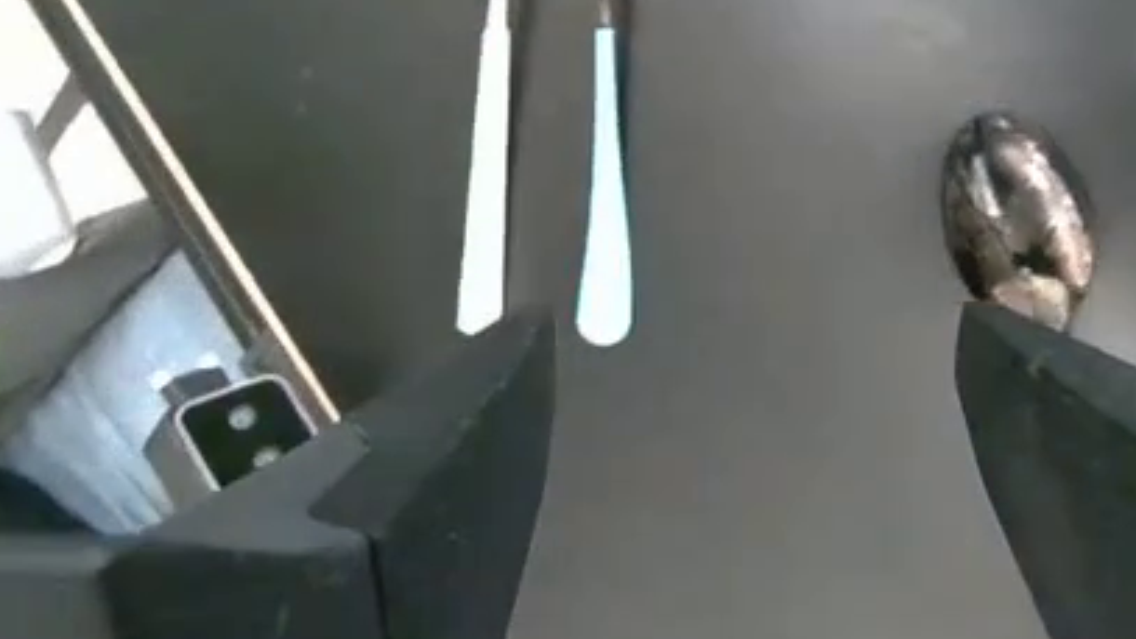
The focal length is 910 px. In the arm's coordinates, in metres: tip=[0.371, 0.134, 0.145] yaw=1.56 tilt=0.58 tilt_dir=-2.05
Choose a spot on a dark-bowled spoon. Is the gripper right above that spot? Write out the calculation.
Dark-bowled spoon: pixel (1020, 221)
Where the gripper would land: (1010, 218)
Gap right in the picture ≈ 0.002 m
Gap up in the picture ≈ -0.001 m
Picture right, in the arm's axes = (cos(yaw), sin(yaw)) = (cos(1.56), sin(1.56)) = (0.011, 1.000)
Picture up, in the arm's axes = (-sin(yaw), cos(yaw)) = (-1.000, 0.011)
Move = gap right * picture right + gap up * picture up = 0.002 * (0.011, 1.000) + (-0.001) * (-1.000, 0.011) = (0.001, 0.002) m
New position = tip + move = (0.371, 0.134) + (0.001, 0.002) = (0.372, 0.136) m
Distance to move = sqrt(0.001^2 + 0.002^2) = 0.002 m
Lined up (within 0.02 m)? 0.002 < 0.02, so yes
